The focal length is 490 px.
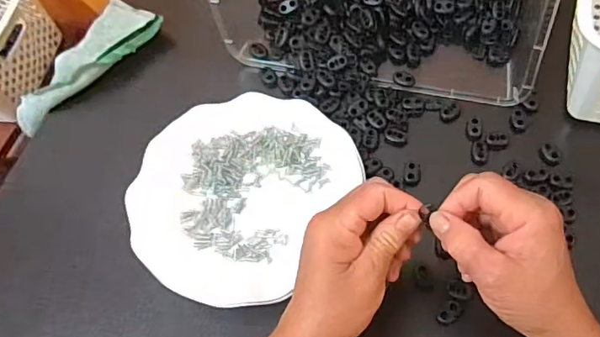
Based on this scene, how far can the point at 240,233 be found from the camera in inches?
16.70

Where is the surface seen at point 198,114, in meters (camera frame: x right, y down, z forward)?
(-0.085, -0.047, 0.468)

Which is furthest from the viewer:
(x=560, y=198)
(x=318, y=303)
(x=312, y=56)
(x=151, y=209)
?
(x=312, y=56)

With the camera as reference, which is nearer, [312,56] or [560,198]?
[560,198]

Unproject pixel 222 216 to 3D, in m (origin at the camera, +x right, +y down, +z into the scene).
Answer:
(-0.061, 0.041, 0.435)

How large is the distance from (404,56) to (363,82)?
5.0cm

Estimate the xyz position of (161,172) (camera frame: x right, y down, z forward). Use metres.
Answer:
(-0.112, 0.005, 0.449)

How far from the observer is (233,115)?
467 mm

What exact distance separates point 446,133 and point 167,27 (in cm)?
32.9

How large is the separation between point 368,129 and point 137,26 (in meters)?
0.264

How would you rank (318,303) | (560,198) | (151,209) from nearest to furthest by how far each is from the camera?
(318,303), (560,198), (151,209)

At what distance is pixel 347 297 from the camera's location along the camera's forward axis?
0.281 meters

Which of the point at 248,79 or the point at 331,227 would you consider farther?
the point at 248,79

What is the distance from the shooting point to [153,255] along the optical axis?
1.345 feet

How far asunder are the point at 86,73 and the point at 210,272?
26.0 cm

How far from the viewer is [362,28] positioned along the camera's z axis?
48.4cm

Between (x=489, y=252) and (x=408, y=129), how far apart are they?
203 millimetres

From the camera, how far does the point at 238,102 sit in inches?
18.38

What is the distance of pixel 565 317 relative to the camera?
251 millimetres

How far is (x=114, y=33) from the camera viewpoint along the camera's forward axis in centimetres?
56.0

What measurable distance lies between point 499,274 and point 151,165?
30.7 centimetres

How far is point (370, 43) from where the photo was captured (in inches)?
19.10
